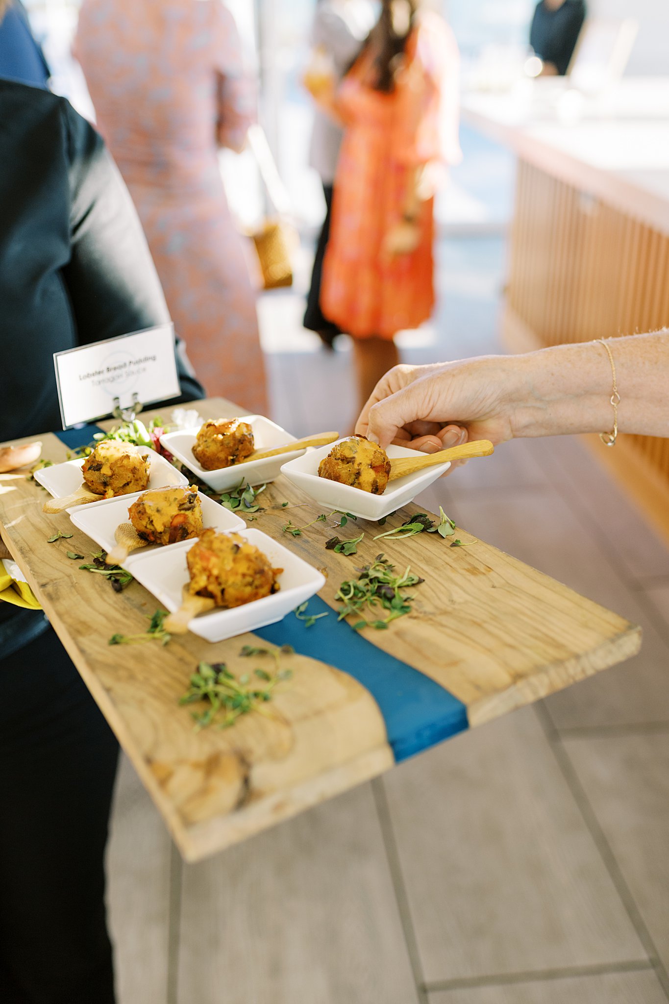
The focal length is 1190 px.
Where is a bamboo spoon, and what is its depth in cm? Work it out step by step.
Location: (438, 458)
Edge pixels: (390, 470), (491, 445)
Size in pixels = sqrt((491 - 390)^2 + (470 - 445)^2) = 104 px
Actual size: about 6.2 cm
Depth = focal length * actual size / size in pixels = 1190 * 6.2 / 104 = 70.9 cm
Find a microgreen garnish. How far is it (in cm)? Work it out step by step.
Location: (233, 690)
Edge pixels: (180, 703), (292, 651)
Size in pixels = sqrt((292 - 180)^2 + (703 - 651)^2) = 123 px
Actual size: about 5.7 cm
Depth = focal length * actual size / size in pixels = 1190 * 5.7 / 123 = 55.1 cm
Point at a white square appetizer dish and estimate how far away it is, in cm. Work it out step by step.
Location: (233, 619)
Edge pixels: (136, 579), (317, 591)
Size in pixels = sqrt((317 - 136)^2 + (591 - 579)^2) = 181 px
Actual size: about 9.1 cm
Depth = focal length * actual size / size in pixels = 1190 * 9.1 / 181 = 59.8 cm
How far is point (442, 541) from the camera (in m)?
0.667
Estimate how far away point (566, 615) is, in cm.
60.0
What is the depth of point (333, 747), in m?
0.525
